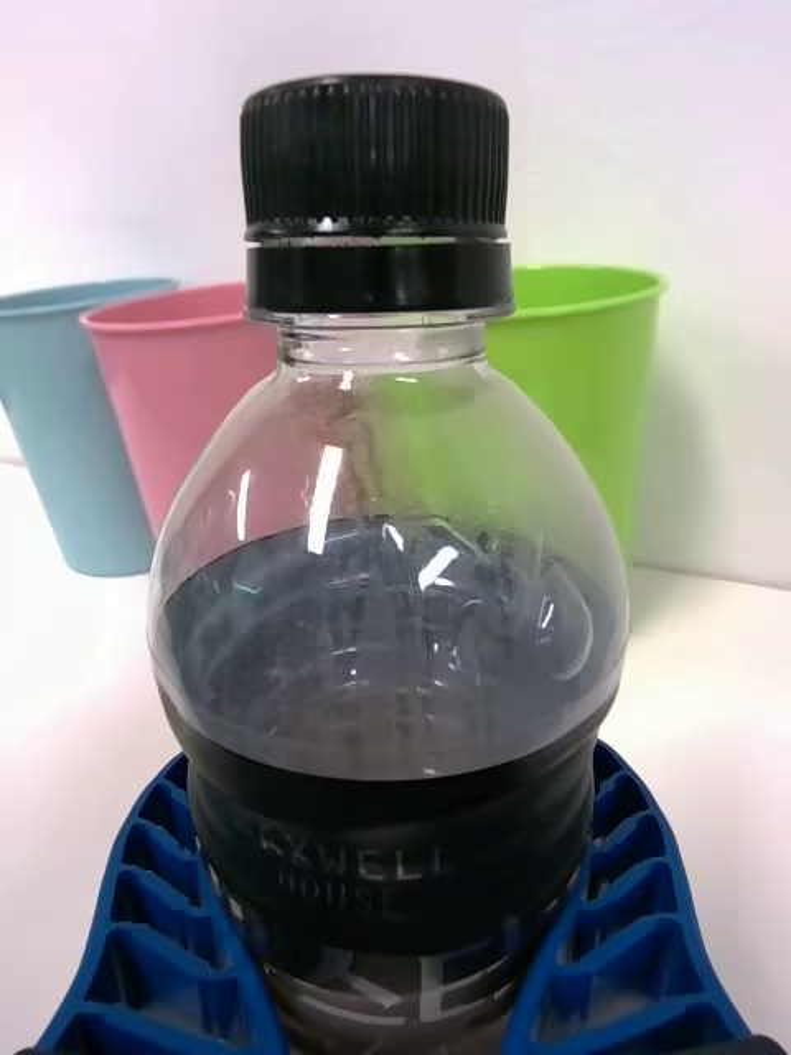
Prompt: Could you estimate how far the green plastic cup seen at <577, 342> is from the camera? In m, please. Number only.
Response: 0.288

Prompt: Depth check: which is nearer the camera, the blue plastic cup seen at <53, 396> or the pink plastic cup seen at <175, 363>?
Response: pink plastic cup

